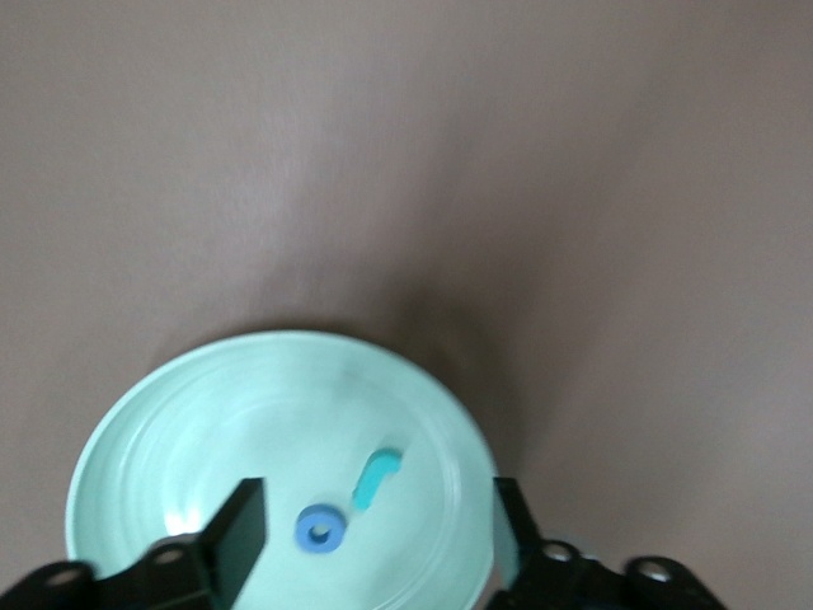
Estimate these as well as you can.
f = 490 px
left or right of the jaws: the pale mint-green plate @ (295, 409)
Answer: left
Along the gripper's forward direction, how far do the fingertips have left to the pale mint-green plate @ (295, 409)? Roughly is fine.
Answer: 7 centimetres
